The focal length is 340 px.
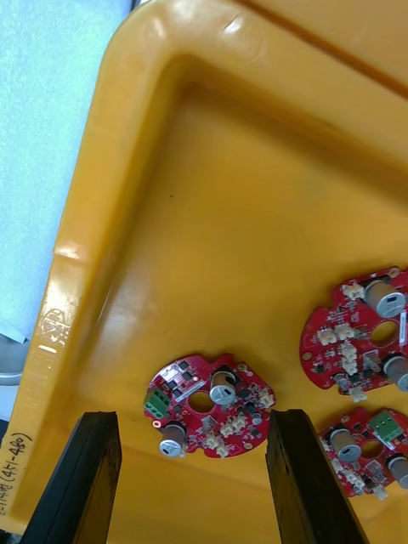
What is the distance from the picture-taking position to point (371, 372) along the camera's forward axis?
0.214 m

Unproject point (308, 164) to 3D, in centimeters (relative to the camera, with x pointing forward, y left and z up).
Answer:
(16.7, -5.7, 5.0)

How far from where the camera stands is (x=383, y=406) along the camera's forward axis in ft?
0.790

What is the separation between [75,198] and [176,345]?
0.446 ft

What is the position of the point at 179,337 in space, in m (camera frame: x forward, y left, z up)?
(0.219, 0.011, -0.049)

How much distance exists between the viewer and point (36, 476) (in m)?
0.221

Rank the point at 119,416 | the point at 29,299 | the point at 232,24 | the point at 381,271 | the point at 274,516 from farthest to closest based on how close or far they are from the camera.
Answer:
the point at 274,516
the point at 119,416
the point at 29,299
the point at 381,271
the point at 232,24

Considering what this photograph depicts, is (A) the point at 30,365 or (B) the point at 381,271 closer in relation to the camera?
(A) the point at 30,365

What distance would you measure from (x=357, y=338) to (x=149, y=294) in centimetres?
12.9

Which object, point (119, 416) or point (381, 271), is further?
point (119, 416)

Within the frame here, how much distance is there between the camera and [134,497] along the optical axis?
0.255 m

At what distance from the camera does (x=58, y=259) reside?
0.124 metres

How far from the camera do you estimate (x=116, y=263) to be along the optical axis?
196mm

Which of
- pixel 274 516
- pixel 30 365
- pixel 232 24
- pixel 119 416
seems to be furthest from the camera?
pixel 274 516

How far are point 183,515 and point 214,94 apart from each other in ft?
0.968

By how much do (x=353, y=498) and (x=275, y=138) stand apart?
1.047 ft

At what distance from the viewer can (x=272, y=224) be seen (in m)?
0.182

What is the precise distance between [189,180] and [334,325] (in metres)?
0.117

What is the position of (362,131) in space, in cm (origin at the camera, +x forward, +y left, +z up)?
(10.1, -5.1, 4.1)

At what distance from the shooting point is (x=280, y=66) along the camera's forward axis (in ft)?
0.308

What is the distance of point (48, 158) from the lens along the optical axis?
0.564 feet

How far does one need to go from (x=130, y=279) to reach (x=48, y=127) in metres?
0.092

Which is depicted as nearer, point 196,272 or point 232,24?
point 232,24
